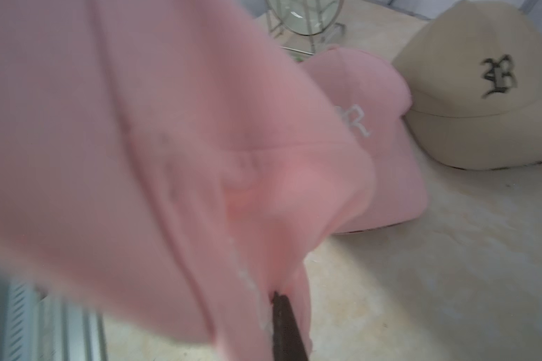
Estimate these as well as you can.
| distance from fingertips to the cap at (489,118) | 32.8 cm. |
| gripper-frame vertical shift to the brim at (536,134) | 0.5 cm up. |
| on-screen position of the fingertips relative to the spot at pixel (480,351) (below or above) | Above. |
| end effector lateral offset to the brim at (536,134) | 28.0 cm to the right. |
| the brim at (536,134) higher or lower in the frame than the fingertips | Higher. |
